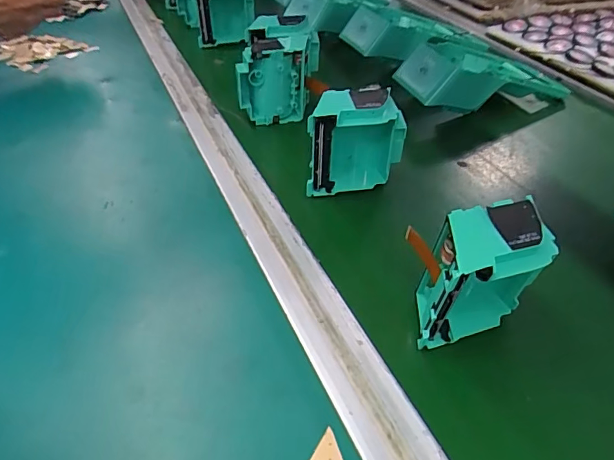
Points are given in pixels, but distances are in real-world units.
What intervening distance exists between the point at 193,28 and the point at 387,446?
619 mm

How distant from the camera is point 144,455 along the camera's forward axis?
0.742 feet

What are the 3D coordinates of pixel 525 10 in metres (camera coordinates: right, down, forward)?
(0.315, -0.317, 0.671)

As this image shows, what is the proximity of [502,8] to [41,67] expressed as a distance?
2.113 feet

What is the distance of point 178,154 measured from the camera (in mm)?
414

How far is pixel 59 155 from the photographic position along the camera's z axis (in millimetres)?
424

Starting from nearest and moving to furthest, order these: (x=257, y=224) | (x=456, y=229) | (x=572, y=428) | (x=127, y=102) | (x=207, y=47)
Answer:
(x=456, y=229) < (x=257, y=224) < (x=572, y=428) < (x=127, y=102) < (x=207, y=47)

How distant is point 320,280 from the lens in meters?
0.306

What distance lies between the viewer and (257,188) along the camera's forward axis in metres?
0.383

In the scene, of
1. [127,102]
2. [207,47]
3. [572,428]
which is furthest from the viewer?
[207,47]

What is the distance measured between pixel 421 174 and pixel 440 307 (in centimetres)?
19.8

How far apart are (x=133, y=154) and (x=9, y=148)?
13.3 centimetres

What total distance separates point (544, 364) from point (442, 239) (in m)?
0.217

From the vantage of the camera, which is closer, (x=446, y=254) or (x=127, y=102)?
(x=446, y=254)

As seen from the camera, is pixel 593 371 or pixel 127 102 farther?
pixel 127 102

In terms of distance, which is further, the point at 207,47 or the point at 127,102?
the point at 207,47

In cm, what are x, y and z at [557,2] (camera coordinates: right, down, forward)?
(38.9, -35.3, 72.2)

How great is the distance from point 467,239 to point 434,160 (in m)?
0.219

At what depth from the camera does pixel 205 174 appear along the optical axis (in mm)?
394

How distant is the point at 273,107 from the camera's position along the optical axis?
45.8 cm

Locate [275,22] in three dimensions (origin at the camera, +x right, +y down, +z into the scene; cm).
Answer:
(-3.3, -21.7, 48.6)

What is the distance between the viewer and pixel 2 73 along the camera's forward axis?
562mm

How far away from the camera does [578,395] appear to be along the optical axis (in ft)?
1.259
